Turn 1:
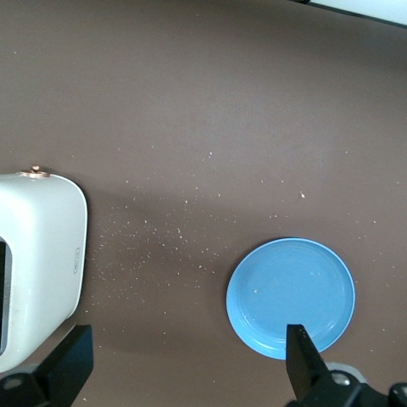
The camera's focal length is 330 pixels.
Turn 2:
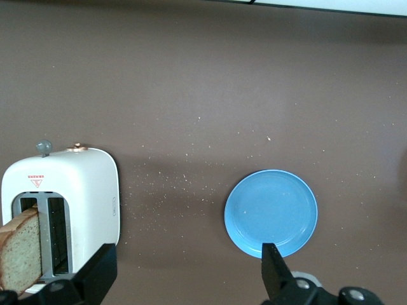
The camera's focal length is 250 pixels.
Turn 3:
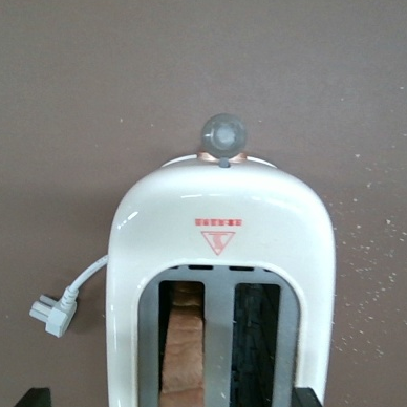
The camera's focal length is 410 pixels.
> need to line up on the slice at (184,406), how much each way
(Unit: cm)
0.4 right, then 0.7 down
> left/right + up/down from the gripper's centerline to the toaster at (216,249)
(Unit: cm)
2.0 right, then 5.4 up
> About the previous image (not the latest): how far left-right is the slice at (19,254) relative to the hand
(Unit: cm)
24.9 left
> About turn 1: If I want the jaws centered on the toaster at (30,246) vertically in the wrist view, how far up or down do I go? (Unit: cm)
0.3 up
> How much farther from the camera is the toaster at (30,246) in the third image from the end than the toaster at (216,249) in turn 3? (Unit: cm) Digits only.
14.1
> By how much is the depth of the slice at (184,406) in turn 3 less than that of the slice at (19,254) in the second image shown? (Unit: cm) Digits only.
17.1
